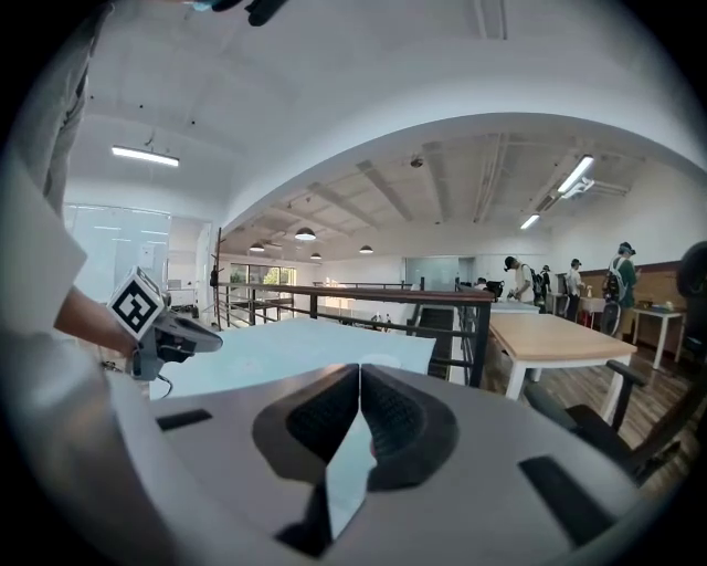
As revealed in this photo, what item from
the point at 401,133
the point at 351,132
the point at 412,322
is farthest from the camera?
the point at 412,322

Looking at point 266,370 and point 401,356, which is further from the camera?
point 401,356

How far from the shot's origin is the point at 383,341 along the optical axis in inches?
31.03

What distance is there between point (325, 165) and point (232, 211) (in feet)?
8.129

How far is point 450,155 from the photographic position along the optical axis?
2.671m

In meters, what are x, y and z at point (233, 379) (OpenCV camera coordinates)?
(-0.376, 0.299, 0.388)

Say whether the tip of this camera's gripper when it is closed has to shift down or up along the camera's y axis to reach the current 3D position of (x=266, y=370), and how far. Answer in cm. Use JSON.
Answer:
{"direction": "down", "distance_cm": 24.5}

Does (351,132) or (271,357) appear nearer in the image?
(271,357)

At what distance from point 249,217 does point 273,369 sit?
2.913 m

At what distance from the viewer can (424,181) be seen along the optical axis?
3844 mm

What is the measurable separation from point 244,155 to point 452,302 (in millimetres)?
4220

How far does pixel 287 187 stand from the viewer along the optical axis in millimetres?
1725

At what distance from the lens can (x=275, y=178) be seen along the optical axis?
178.3 centimetres

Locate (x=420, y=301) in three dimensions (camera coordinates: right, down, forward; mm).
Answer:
(360, 125, 948)

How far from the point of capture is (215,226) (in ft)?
9.763

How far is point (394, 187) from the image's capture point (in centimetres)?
427.5

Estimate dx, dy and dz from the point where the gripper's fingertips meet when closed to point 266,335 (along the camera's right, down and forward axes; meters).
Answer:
(-0.479, 0.239, 0.684)

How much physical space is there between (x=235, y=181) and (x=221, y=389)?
4.132 meters

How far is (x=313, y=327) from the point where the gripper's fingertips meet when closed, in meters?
0.959

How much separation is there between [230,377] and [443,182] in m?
4.997

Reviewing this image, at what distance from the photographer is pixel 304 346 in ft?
2.290

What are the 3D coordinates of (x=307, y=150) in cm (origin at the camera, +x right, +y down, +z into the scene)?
(-55.3, -138.7, 149.2)

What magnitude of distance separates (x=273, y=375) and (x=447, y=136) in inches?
68.18

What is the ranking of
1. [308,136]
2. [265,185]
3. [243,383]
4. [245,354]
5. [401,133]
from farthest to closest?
[265,185] > [308,136] > [401,133] > [245,354] > [243,383]

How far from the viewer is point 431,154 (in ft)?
9.045

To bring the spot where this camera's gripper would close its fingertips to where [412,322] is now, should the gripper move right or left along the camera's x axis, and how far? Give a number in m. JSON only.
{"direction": "right", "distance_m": 1.729}

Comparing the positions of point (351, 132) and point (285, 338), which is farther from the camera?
point (351, 132)
